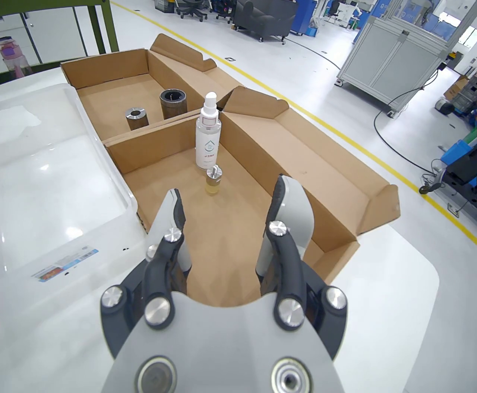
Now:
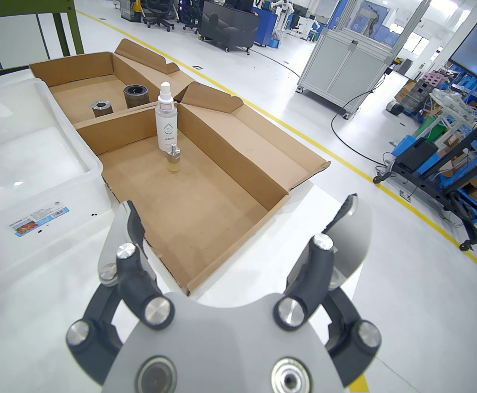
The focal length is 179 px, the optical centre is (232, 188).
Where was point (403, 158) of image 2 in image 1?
[455, 167]
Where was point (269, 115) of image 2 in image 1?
[305, 111]
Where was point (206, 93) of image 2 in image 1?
[251, 99]
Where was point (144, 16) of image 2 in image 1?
[177, 7]
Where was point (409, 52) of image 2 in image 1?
[460, 44]
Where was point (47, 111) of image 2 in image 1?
[78, 118]
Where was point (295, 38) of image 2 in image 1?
[334, 26]
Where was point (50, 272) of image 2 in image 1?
[78, 316]
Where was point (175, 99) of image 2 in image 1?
[216, 106]
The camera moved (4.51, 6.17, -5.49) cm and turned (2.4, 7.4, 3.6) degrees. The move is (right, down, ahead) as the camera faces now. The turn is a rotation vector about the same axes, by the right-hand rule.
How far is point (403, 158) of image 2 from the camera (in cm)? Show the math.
Same point in image 1: (455, 167)
Lens distortion: too large to triangulate
Depth by eye ≈ 159.1 cm
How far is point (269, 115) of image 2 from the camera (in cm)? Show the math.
Same point in image 1: (305, 111)
Lens distortion: small
With the camera's turn undone = (305, 111) rotated by (-2.4, -7.4, -3.6) degrees = (274, 119)
Disparity in x = 274 - 269 = 5 px, too small to triangulate
Depth by eye ≈ 200.9 cm
